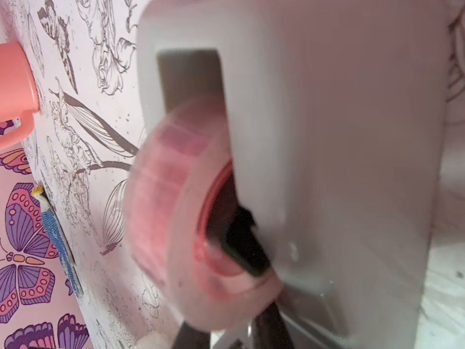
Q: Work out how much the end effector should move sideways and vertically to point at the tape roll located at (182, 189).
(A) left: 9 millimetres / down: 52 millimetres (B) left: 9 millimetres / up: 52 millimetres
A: (B) left: 9 millimetres / up: 52 millimetres
